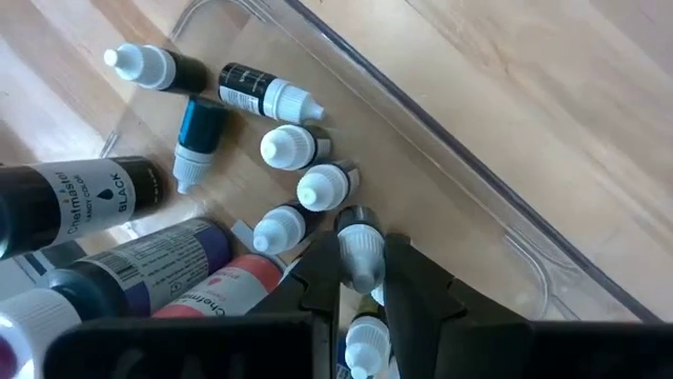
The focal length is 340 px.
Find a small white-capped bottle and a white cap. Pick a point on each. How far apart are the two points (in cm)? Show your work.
Small white-capped bottle: pixel (256, 93), depth ≈ 14.5 cm
White cap: pixel (279, 232), depth ≈ 12.4 cm
Offset across the image ≈ 5.8 cm
Depth offset = 14.5 - 12.4 = 2.1 cm
Distance = sqrt(offset across the image^2 + depth offset^2) = sqrt(5.8^2 + 2.1^2) = 6.2 cm
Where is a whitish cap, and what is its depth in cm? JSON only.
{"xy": [38, 314], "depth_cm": 9.7}
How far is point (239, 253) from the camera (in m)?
0.184
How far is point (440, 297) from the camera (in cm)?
6.7
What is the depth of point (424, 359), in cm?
6.7
